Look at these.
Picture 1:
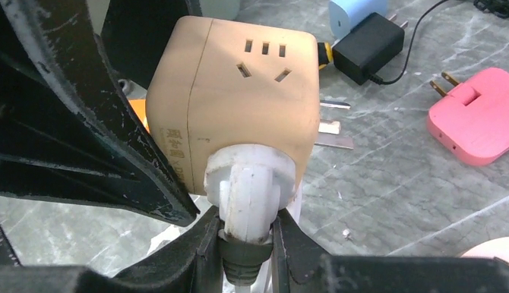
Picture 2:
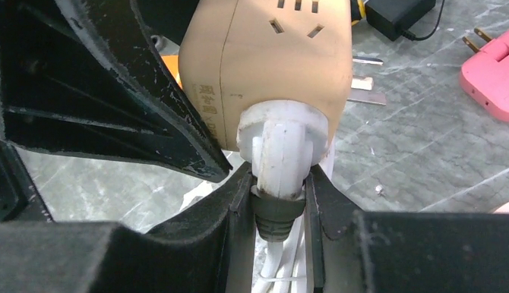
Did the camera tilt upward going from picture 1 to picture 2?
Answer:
no
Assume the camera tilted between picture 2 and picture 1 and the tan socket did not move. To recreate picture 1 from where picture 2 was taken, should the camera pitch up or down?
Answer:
up
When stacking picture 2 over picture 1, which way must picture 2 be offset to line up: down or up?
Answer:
down
